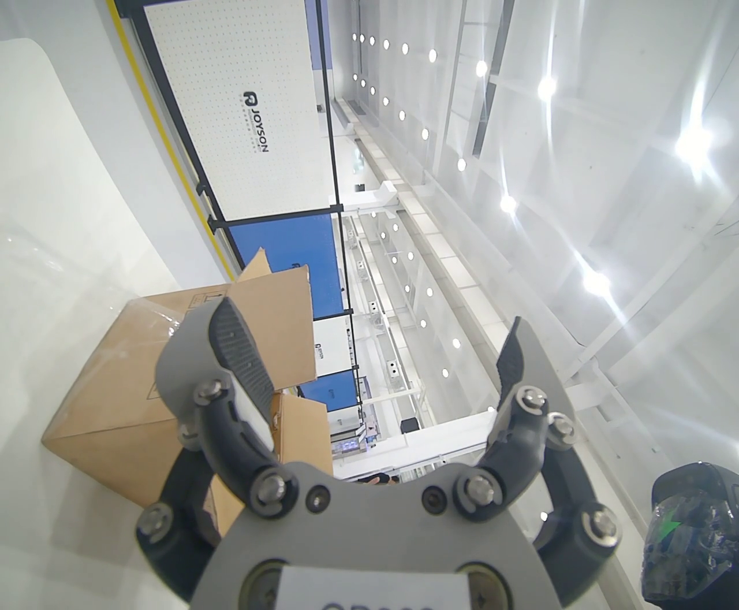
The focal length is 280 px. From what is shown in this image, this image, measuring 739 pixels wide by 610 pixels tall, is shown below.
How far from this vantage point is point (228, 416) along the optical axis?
0.073m

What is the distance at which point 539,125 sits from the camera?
3.136 metres

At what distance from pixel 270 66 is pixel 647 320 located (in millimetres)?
3723

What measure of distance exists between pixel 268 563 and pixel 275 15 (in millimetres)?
2456

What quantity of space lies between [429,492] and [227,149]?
2.602 metres

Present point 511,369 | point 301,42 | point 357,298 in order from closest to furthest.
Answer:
point 511,369
point 301,42
point 357,298

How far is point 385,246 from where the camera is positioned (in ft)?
24.571

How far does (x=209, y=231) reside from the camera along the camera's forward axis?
93.95 inches

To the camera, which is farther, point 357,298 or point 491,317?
point 357,298

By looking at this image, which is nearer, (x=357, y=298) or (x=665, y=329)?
(x=665, y=329)

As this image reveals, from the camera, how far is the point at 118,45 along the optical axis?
132.9cm

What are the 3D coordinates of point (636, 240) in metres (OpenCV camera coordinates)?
(2.389, -0.597, 2.406)

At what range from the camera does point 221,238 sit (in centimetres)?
258.3

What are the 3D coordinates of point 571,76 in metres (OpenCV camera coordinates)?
(1.996, -2.340, 2.612)

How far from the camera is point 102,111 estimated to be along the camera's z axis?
1.211 meters

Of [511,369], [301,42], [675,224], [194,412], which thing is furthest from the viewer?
[675,224]

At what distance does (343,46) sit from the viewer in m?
7.025

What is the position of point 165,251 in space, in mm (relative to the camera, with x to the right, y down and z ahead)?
(-1296, -328, 1645)

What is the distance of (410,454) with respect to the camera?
392.0 centimetres

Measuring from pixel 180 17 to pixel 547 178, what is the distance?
11.959ft

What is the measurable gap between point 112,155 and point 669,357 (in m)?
4.178

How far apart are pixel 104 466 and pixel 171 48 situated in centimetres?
236.6
